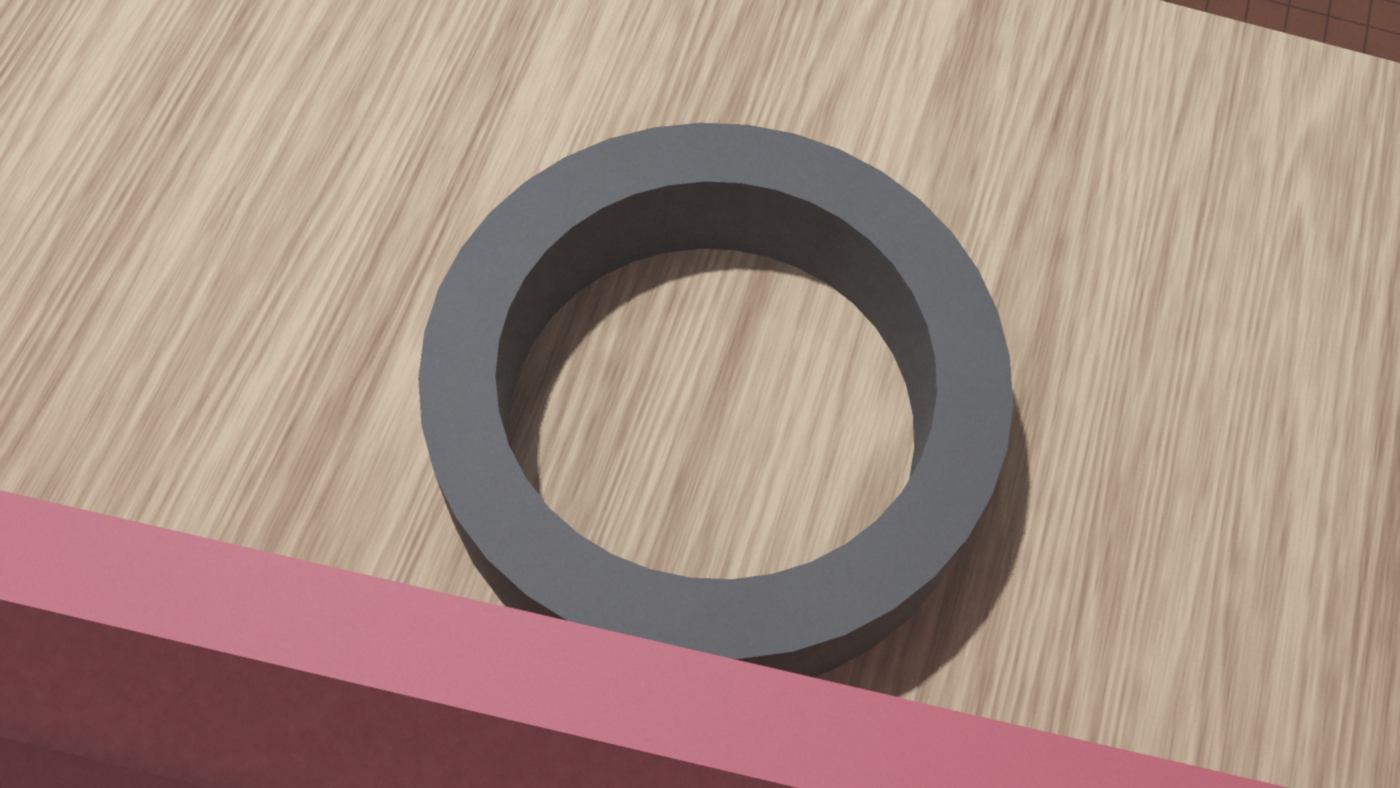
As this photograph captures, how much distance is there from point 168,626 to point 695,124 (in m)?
0.165

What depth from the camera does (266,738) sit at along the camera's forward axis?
16.6 cm

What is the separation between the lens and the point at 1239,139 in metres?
0.298

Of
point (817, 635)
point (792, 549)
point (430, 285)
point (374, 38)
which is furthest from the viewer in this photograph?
point (374, 38)

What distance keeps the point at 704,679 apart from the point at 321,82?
0.690 ft

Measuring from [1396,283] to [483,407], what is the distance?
0.599 feet

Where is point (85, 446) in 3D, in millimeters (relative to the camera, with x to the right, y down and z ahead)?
(-113, 10, 261)

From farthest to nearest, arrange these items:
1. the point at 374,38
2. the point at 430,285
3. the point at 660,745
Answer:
the point at 374,38, the point at 430,285, the point at 660,745

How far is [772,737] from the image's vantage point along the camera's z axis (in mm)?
122

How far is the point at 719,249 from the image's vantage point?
28.2 cm

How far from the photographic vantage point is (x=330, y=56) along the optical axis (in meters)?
0.300

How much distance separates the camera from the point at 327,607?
0.413 feet

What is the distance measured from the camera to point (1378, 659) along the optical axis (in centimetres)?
25.1

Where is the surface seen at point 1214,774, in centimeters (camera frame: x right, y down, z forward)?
(4.4, 3.3, 12.2)

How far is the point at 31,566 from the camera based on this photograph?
0.415 feet

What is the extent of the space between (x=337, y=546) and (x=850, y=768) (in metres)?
0.154

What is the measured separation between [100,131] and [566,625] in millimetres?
211

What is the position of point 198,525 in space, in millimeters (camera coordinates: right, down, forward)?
(-90, 24, 255)

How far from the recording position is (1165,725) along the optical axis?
9.64 inches

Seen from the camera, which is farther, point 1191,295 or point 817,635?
point 1191,295

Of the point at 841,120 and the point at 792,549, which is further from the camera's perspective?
the point at 841,120

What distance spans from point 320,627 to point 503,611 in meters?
0.016
